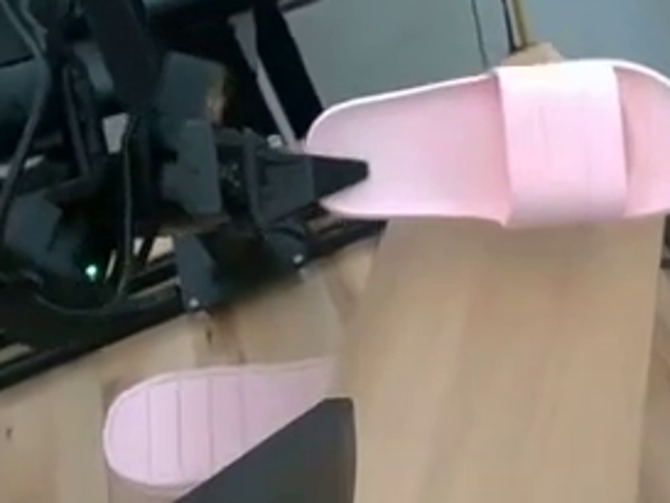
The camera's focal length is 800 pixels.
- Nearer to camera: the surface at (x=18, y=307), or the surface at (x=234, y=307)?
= surface at (x=18, y=307)
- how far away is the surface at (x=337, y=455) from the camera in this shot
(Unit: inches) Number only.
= 4
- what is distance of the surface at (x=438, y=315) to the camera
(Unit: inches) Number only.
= 21
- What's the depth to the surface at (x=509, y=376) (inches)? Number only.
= 19
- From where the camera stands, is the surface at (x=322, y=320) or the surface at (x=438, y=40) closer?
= surface at (x=322, y=320)
